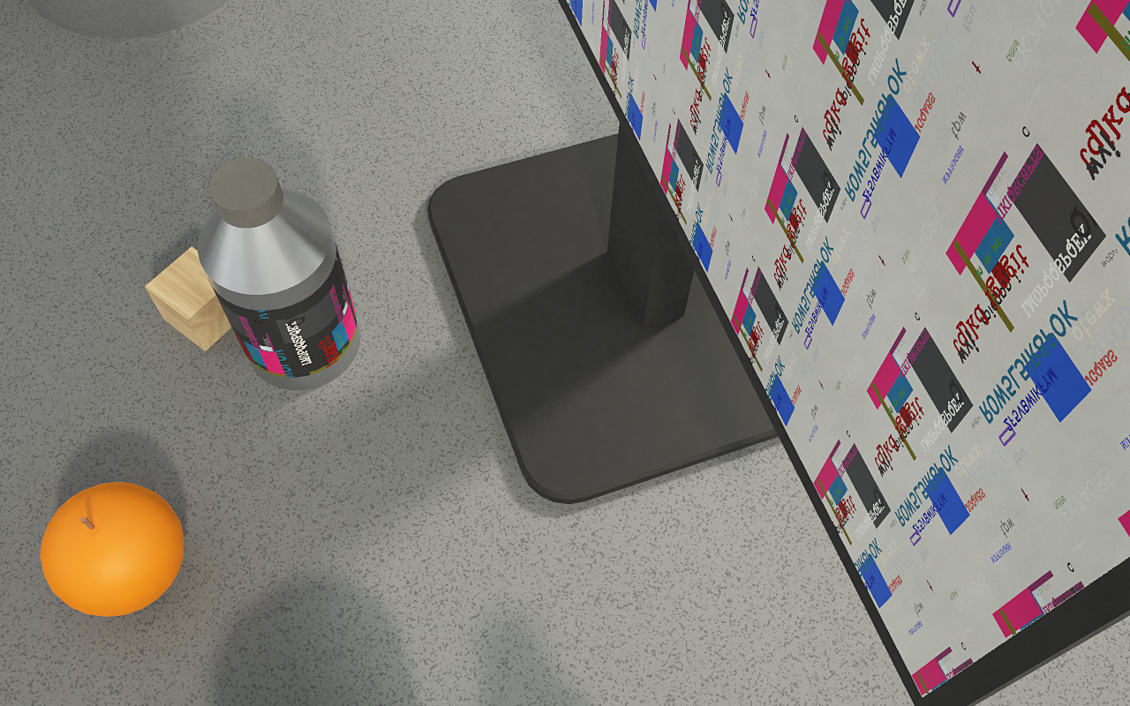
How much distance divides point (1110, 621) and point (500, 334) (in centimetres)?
38.7

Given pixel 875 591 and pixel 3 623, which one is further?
pixel 3 623

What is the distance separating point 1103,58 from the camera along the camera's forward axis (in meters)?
0.20

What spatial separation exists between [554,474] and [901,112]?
0.32 m

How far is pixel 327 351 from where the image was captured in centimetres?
55.9

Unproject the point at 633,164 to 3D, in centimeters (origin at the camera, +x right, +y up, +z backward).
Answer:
(3.3, 9.2, -52.1)

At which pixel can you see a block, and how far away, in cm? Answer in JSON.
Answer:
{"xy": [189, 300], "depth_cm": 56.8}

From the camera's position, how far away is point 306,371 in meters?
0.56

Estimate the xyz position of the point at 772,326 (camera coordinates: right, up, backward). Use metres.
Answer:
(0.075, 0.010, -0.384)

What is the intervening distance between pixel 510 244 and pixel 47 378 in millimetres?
265

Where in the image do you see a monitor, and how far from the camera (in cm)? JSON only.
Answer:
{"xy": [847, 293], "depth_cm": 32.0}

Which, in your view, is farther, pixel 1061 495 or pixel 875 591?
pixel 875 591

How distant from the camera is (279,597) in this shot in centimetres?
52.4

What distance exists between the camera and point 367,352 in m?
0.59

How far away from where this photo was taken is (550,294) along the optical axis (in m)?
0.60

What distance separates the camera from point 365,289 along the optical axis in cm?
61.3

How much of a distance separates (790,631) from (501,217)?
283mm

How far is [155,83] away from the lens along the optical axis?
0.69 metres

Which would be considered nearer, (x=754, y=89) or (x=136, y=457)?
(x=754, y=89)
